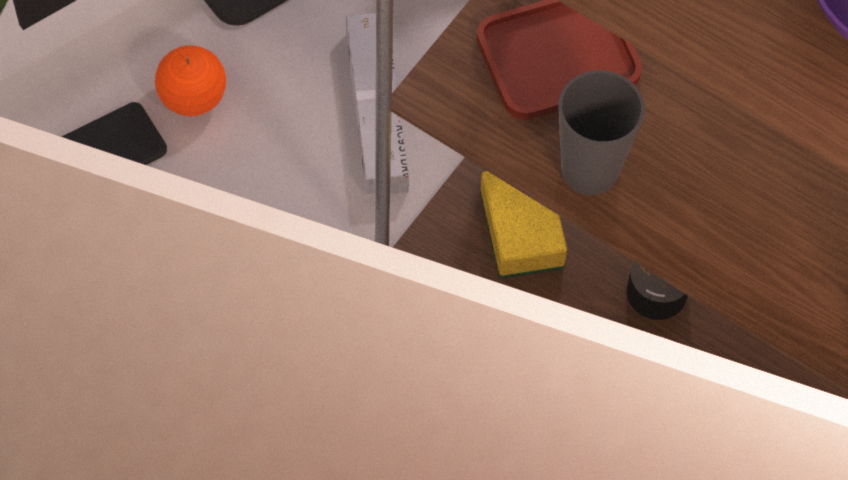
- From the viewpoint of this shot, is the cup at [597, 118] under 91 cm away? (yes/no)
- No
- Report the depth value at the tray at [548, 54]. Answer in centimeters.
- About 194 cm
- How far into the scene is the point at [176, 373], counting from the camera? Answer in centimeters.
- About 194 cm
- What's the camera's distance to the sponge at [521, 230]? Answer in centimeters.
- About 216 cm
